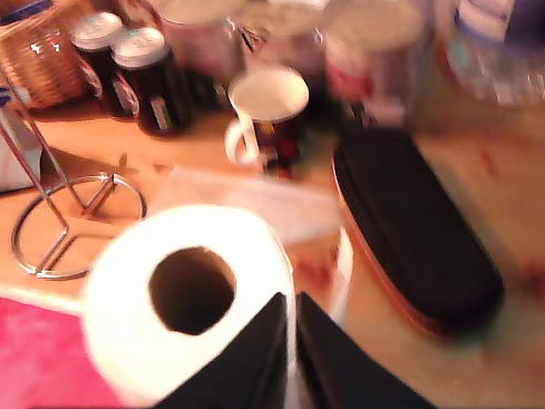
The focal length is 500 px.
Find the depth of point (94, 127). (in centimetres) Looks like 64.7 centimetres.
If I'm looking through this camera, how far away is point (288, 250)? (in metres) Roughly 0.492 metres from the viewpoint.
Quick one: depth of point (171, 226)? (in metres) Estimated at 0.247 metres.
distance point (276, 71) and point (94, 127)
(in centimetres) It's about 25.4 centimetres.
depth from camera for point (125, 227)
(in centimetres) 53.1 centimetres or so.
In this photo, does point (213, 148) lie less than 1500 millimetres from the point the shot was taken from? Yes.
